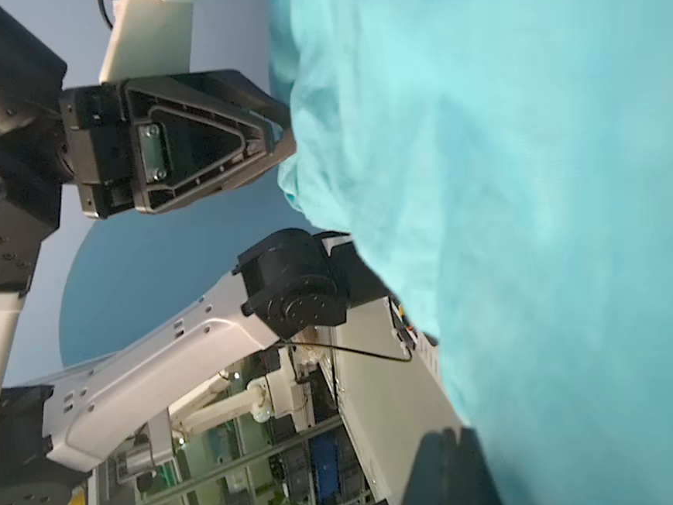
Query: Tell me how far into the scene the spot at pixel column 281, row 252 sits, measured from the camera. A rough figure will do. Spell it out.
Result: Twenty inches
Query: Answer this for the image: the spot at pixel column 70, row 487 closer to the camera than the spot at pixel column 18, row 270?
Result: No
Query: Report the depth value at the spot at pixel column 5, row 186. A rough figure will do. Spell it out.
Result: Thirteen inches
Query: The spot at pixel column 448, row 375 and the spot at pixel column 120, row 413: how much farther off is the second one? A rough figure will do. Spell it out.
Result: Seventeen inches
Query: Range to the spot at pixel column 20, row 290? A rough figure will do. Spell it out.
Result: Fourteen inches
